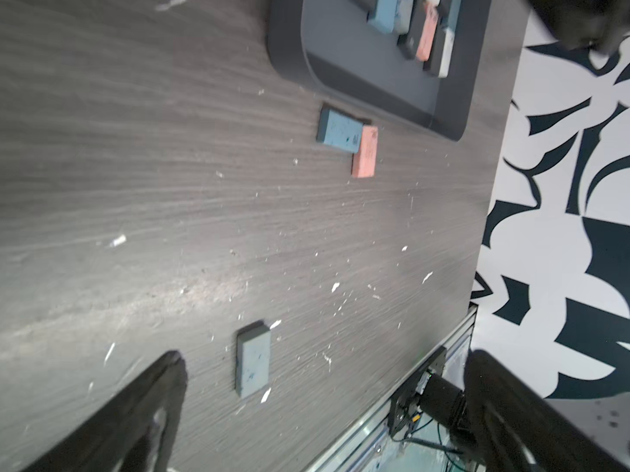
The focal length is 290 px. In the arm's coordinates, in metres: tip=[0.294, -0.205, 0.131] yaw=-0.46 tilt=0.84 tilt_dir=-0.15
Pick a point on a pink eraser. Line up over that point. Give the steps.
Pink eraser: pixel (365, 156)
Where the gripper would land: (177, 262)
Offset right in the picture ≈ 0.170 m
Offset up in the picture ≈ 0.046 m
Picture right, in the arm's axes = (cos(yaw), sin(yaw)) = (cos(-0.46), sin(-0.46)) = (0.896, -0.444)
Picture up, in the arm's axes = (-sin(yaw), cos(yaw)) = (0.444, 0.896)
Move = offset right · picture right + offset up · picture up = 0.170 · (0.896, -0.444) + 0.046 · (0.444, 0.896) = (0.173, -0.034) m
Goal = tip + move = (0.294, -0.205) + (0.173, -0.034) = (0.467, -0.239) m
Distance to move = √(0.173² + (-0.034)²) = 0.176 m
Lined up before moving (within 0.02 m)? 0.176 ≥ 0.02, so no
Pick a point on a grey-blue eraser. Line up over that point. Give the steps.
Grey-blue eraser: pixel (252, 339)
Where the gripper would land: (177, 262)
Offset right in the picture ≈ 0.043 m
Offset up in the picture ≈ -0.070 m
Picture right, in the arm's axes = (cos(yaw), sin(yaw)) = (cos(-0.46), sin(-0.46)) = (0.896, -0.444)
Picture up, in the arm's axes = (-sin(yaw), cos(yaw)) = (0.444, 0.896)
Move = offset right · picture right + offset up · picture up = 0.043 · (0.896, -0.444) + (-0.070) · (0.444, 0.896) = (0.007, -0.082) m
Goal = tip + move = (0.294, -0.205) + (0.007, -0.082) = (0.301, -0.287) m
Distance to move = √(0.007² + (-0.082)²) = 0.082 m
Lined up before moving (within 0.02 m)? 0.082 ≥ 0.02, so no
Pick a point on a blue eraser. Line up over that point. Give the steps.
Blue eraser: pixel (339, 130)
Where the gripper would land: (177, 262)
Offset right in the picture ≈ 0.131 m
Offset up in the picture ≈ 0.069 m
Picture right, in the arm's axes = (cos(yaw), sin(yaw)) = (cos(-0.46), sin(-0.46)) = (0.896, -0.444)
Picture up, in the arm's axes = (-sin(yaw), cos(yaw)) = (0.444, 0.896)
Move = offset right · picture right + offset up · picture up = 0.131 · (0.896, -0.444) + 0.069 · (0.444, 0.896) = (0.148, 0.004) m
Goal = tip + move = (0.294, -0.205) + (0.148, 0.004) = (0.442, -0.201) m
Distance to move = √(0.148² + 0.004²) = 0.148 m
Lined up before moving (within 0.02 m)? 0.148 ≥ 0.02, so no
